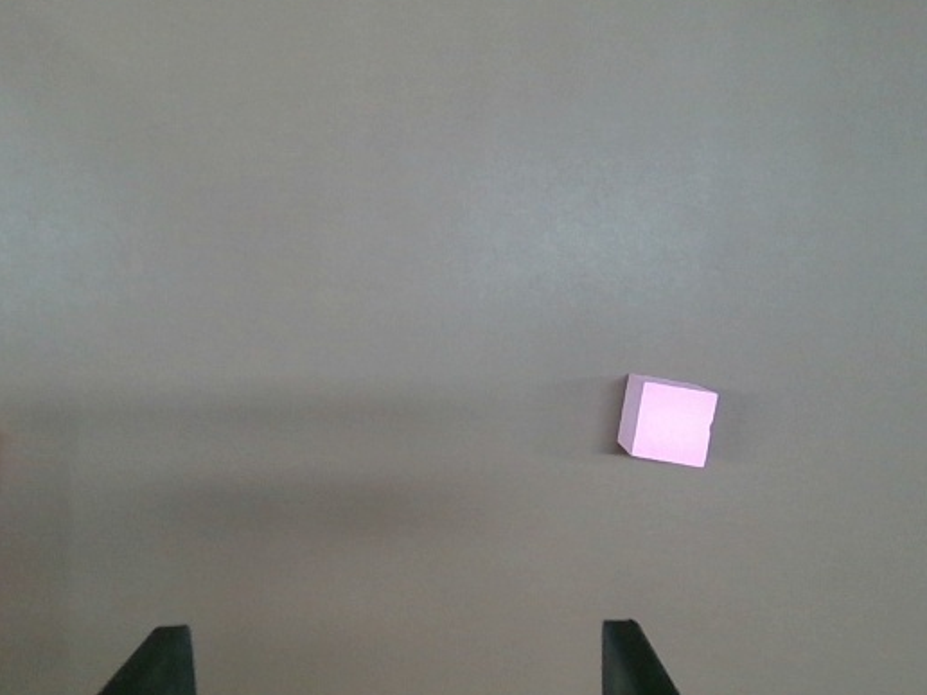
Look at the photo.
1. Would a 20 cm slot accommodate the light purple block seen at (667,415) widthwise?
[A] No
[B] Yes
[B]
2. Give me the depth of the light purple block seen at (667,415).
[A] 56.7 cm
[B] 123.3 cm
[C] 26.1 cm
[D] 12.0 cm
[A]
